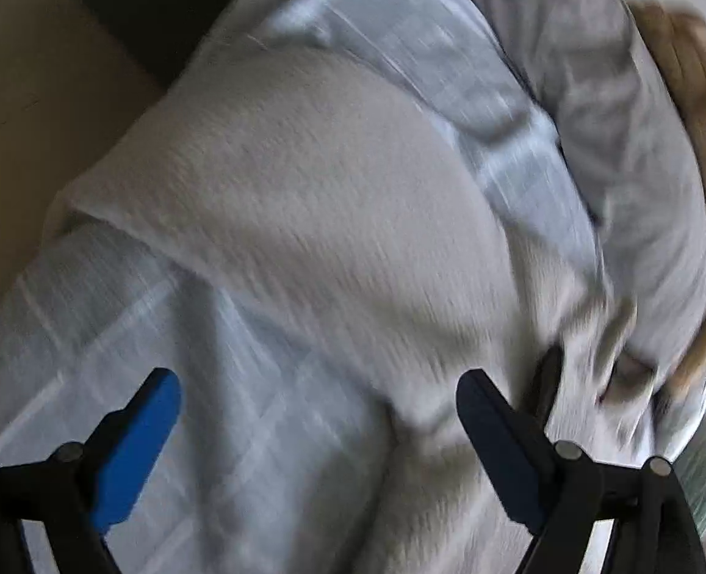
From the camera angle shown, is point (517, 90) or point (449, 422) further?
point (517, 90)

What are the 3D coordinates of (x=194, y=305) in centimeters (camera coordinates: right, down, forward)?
(-6.5, 0.8, 14.6)

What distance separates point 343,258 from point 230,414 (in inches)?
3.33

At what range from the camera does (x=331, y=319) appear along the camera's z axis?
0.529 ft

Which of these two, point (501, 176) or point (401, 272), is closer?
point (401, 272)

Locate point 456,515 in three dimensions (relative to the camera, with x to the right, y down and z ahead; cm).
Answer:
(5.7, 11.9, 16.7)

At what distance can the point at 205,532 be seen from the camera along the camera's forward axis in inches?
4.79

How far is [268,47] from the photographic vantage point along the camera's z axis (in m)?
0.261

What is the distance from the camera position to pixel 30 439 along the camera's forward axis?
90mm

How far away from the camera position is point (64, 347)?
109 mm

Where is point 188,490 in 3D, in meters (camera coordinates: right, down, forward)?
(-0.064, 0.081, 0.123)

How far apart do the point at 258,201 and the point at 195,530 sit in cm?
14.0

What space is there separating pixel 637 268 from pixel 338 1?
0.536 m

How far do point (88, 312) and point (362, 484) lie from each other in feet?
0.492

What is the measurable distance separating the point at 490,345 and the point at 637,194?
38.7 centimetres

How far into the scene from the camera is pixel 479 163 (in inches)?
12.77

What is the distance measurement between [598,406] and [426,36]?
0.471 meters

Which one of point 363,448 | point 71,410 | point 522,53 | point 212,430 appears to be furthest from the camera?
point 522,53

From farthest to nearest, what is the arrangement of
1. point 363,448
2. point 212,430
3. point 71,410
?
point 363,448
point 212,430
point 71,410

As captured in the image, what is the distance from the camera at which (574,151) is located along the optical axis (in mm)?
431

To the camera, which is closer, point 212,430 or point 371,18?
point 212,430

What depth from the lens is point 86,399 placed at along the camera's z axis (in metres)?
0.109

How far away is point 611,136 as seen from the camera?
38.3 centimetres
